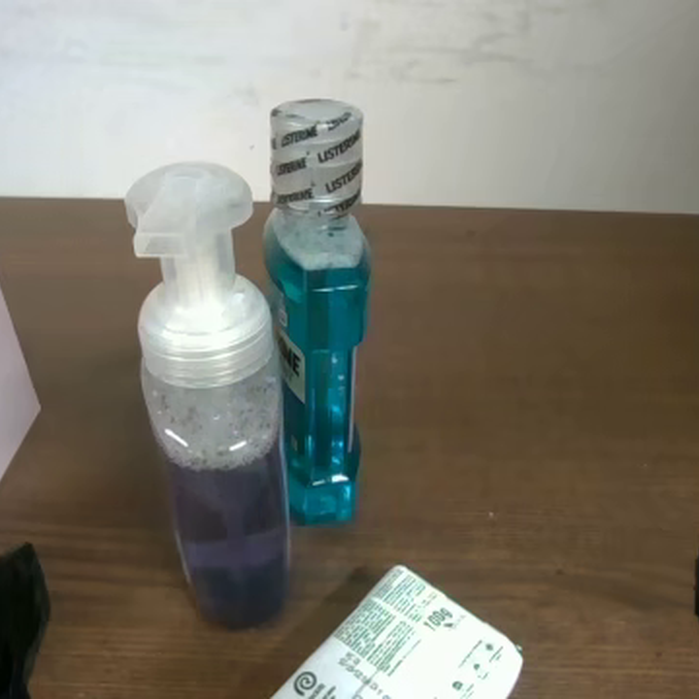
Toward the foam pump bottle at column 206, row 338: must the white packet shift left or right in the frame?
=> Left.
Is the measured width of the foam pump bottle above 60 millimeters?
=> No.
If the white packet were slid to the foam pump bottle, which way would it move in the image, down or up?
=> Up.
